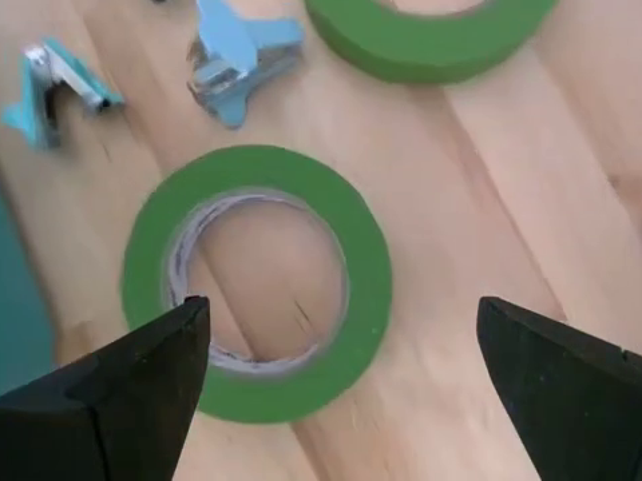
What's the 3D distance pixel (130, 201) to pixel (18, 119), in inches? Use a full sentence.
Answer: As the crow flies, pixel (130, 201) to pixel (18, 119) is 2.3in.
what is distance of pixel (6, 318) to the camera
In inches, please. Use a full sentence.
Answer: The estimated depth of pixel (6, 318) from the camera is 7.0in.
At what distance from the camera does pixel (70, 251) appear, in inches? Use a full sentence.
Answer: The photo places pixel (70, 251) at a depth of 8.4in.
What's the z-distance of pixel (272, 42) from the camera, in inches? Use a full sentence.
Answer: Seen from the camera, pixel (272, 42) lies at a depth of 7.3in.
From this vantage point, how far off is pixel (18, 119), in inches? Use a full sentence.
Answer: The photo places pixel (18, 119) at a depth of 7.6in.
